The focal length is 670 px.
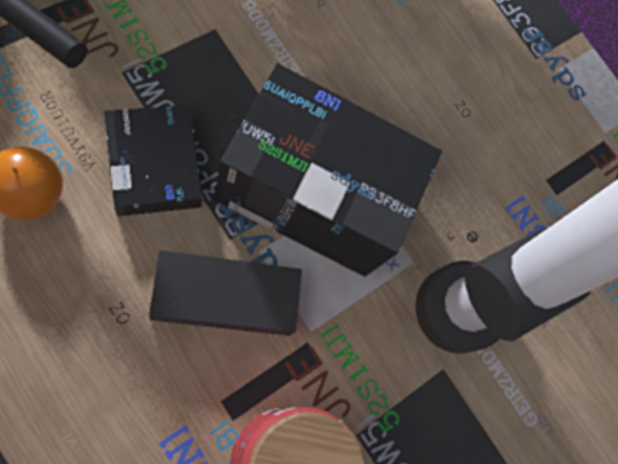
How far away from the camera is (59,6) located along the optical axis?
2.067 ft

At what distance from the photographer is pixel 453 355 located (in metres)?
0.616

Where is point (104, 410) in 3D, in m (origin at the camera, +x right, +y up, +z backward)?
(-0.165, -0.144, -0.549)

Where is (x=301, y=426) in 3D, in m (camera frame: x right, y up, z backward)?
(-0.005, -0.130, -0.454)

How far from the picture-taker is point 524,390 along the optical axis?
620 millimetres

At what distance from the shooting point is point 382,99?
0.670 meters

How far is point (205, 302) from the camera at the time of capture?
552 millimetres

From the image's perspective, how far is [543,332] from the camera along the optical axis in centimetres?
63.8

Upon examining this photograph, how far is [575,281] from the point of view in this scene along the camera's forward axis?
410 mm

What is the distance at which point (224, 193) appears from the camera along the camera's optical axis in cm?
58.0

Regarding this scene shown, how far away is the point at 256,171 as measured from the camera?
1.705 feet

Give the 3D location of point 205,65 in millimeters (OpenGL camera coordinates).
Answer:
(-99, 160, -643)
